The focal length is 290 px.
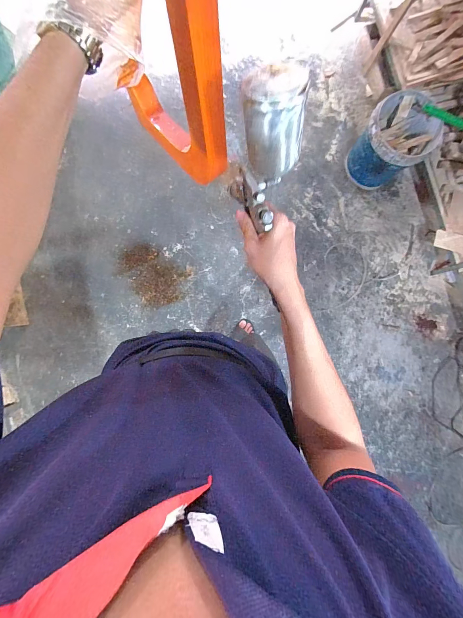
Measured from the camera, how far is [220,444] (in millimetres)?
269

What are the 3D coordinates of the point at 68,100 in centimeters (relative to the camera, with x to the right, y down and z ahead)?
(-14.8, -19.0, 26.3)

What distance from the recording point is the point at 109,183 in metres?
1.337

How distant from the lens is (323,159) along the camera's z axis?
1435 mm

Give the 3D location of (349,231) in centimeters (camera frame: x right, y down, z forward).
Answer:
(58.1, -38.4, 142.4)

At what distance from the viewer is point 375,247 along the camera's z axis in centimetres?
143.5

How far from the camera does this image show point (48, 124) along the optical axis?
0.843 ft

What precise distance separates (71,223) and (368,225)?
140.9 centimetres

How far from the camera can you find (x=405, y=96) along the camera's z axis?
1194 mm

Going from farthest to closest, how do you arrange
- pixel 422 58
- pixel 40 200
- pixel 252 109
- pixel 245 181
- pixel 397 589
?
pixel 422 58
pixel 245 181
pixel 252 109
pixel 40 200
pixel 397 589

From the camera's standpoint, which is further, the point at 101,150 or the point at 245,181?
the point at 101,150

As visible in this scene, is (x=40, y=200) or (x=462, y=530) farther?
(x=462, y=530)

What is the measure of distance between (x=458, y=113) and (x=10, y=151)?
1.649m

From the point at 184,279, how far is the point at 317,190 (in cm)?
78.0

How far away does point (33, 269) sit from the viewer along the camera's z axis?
1.309 metres

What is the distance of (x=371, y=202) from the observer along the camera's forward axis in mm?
1435

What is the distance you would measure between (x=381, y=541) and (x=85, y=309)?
4.527 ft

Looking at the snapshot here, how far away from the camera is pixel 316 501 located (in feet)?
0.747

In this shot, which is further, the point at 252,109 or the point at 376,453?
the point at 376,453

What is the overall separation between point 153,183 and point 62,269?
575 mm

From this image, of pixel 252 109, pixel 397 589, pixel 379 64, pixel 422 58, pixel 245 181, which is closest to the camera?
pixel 397 589

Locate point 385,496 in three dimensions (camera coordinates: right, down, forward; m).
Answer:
(0.155, 0.189, 0.291)

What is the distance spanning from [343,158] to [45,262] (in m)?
1.503
